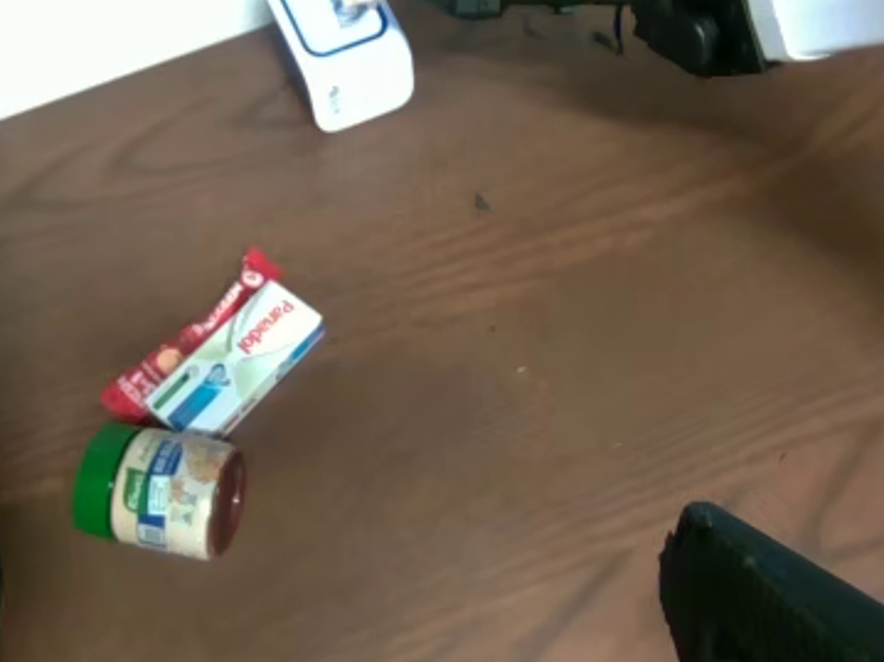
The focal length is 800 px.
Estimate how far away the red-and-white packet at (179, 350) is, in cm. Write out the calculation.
Actual size ≈ 15.5 cm
Endpoints: (112, 415), (272, 262)
Apparent size = √((272 − 112)² + (415 − 262)²) = 221 px
Distance = focal length × actual size / apparent size = 800 × 15.5 / 221 = 56.1 cm
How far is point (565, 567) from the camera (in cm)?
46.9
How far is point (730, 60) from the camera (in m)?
0.454
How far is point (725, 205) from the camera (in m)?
0.596
